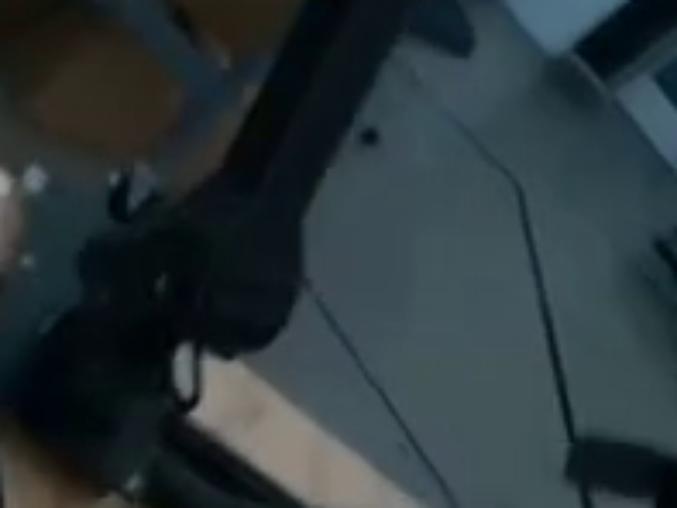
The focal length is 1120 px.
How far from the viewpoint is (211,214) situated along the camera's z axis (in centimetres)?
56.1

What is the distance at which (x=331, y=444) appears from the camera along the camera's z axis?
849 millimetres

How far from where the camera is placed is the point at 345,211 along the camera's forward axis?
11.494 feet

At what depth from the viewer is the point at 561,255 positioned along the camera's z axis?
16.601ft

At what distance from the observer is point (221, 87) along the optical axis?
2407mm

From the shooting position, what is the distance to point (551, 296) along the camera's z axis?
4.59m

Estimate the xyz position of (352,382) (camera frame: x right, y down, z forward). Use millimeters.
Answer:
(32, 333, 2860)

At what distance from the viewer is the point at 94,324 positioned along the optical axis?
0.58 meters

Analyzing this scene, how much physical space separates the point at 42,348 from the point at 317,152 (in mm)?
185

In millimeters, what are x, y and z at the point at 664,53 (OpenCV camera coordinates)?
(1607, -989, 5595)

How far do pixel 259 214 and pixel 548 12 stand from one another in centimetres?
512.5

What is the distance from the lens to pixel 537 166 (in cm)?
535.9

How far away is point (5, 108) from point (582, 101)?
3.74 m

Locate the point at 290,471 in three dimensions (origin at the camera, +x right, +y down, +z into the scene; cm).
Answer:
(-3.5, 15.5, 78.2)

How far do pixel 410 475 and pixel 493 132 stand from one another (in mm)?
2704

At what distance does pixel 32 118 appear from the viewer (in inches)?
93.71
